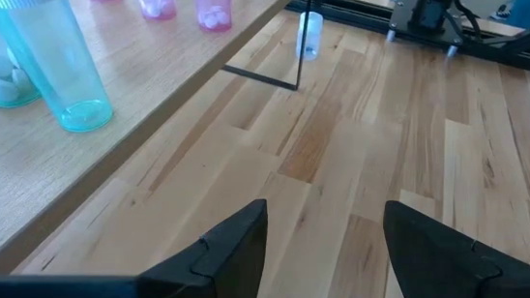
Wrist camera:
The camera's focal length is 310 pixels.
[request] From which side of the photo should a sideways-moving cover start so that the white cap at [15, 0] stays visible longer than the pink bottle at [214, 21], left or right?
Options: left | right
[reply] right
[request] If the camera may only move in a straight line, which of the white cap at [15, 0] or the pink bottle at [214, 21] is the shorter trip to bump?
Options: the pink bottle | the white cap
[reply] the white cap
[request] Suppose the pink bottle at [214, 21] and the white cap at [15, 0] swapped spots. In the image, which side of the white cap at [15, 0] would the pink bottle at [214, 21] then be on: right or left?
Options: left | right
[reply] left
